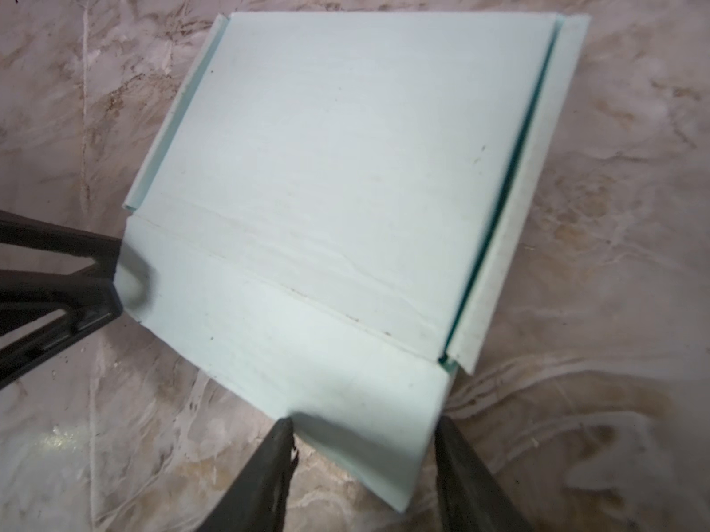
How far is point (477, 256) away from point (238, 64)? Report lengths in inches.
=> about 5.3 inches
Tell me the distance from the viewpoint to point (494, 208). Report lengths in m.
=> about 0.081 meters
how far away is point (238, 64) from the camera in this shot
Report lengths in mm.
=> about 139 millimeters
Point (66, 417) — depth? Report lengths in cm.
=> about 17.8 centimeters
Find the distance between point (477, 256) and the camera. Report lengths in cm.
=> about 8.0 centimeters
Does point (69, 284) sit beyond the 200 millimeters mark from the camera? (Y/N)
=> N
